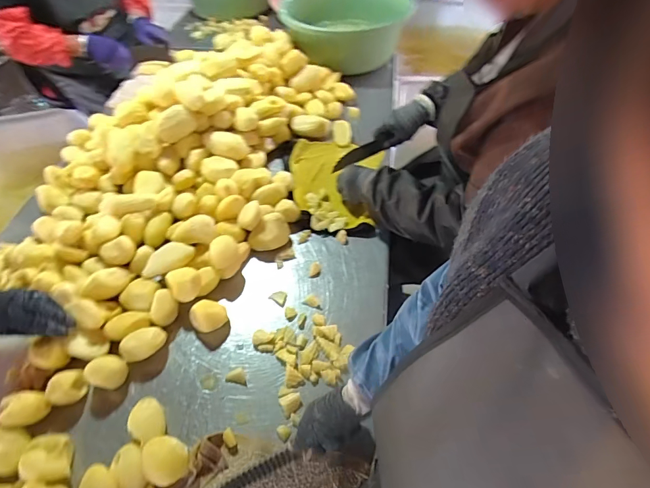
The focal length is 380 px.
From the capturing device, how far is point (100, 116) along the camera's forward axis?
3.410 feet

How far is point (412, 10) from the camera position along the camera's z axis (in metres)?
1.281

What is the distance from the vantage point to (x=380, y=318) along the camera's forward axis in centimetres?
73.7

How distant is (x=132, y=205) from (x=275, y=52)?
63.7 cm

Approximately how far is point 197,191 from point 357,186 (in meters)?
0.371

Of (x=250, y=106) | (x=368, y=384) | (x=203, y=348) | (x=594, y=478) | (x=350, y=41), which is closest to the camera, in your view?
(x=594, y=478)

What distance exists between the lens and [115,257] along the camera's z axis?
0.748 m

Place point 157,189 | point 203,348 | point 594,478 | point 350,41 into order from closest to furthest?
1. point 594,478
2. point 203,348
3. point 157,189
4. point 350,41

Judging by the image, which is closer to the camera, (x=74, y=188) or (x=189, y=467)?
(x=189, y=467)

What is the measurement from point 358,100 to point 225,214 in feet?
2.040

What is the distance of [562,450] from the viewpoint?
199 millimetres

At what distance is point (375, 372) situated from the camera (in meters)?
0.505

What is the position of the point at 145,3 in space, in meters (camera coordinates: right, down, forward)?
(-0.637, -0.838, 1.370)

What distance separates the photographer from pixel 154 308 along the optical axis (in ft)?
2.218

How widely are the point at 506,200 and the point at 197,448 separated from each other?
0.529 m

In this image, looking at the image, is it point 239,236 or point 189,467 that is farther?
point 239,236

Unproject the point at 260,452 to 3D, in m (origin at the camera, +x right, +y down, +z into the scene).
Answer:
(-0.099, 0.315, 0.553)

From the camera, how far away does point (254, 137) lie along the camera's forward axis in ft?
3.290

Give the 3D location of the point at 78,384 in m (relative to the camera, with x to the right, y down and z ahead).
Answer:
(-0.412, 0.234, 0.599)

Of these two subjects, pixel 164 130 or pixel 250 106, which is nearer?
pixel 164 130

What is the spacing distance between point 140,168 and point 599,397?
37.20 inches

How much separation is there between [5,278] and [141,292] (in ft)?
0.955

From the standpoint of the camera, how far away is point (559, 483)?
0.642 ft
